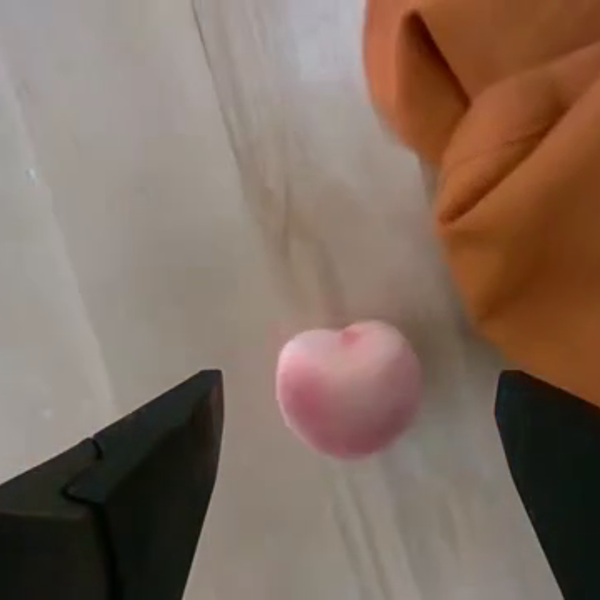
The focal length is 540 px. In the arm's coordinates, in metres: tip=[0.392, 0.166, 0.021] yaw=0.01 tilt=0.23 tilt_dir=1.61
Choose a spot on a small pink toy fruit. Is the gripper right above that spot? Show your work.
Small pink toy fruit: at (349, 374)
Going straight down, the gripper lands at: (368, 388)
Offset right in the image ~ -0.005 m
Offset up in the image ~ 0.003 m
Image right, in the arm's axes = (cos(yaw), sin(yaw)) = (cos(0.01), sin(0.01)) = (1.000, 0.010)
Image up, in the arm's axes = (-sin(yaw), cos(yaw)) = (-0.010, 1.000)
Move = offset right * image right + offset up * image up = -0.005 * (1.000, 0.010) + 0.003 * (-0.010, 1.000) = (-0.005, 0.003) m
Goal = tip + move = (0.392, 0.166) + (-0.005, 0.003) = (0.387, 0.169) m
Length of the move = sqrt((-0.005)**2 + 0.003**2) = 0.006 m
Lined up (within 0.02 m)? 0.006 < 0.02, so yes
